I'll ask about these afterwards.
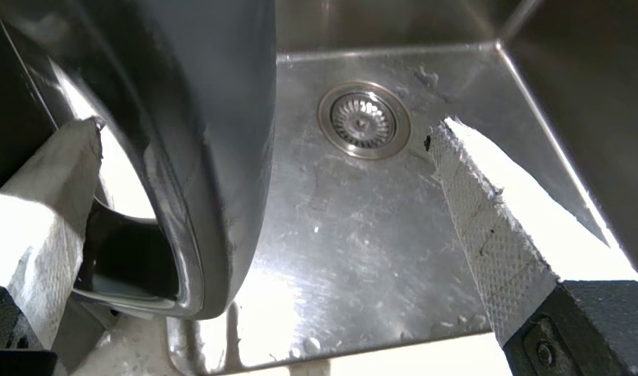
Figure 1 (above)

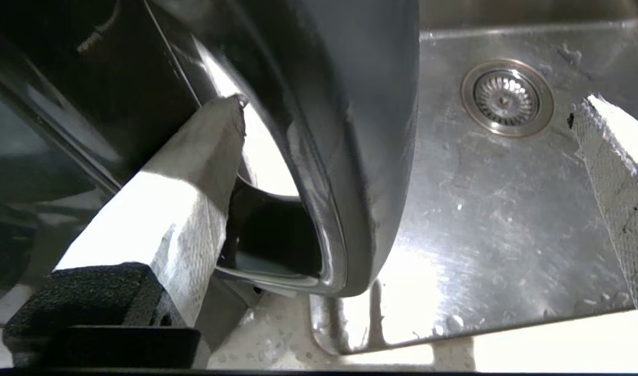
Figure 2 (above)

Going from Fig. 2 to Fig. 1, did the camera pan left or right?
right

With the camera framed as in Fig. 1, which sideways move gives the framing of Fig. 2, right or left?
left

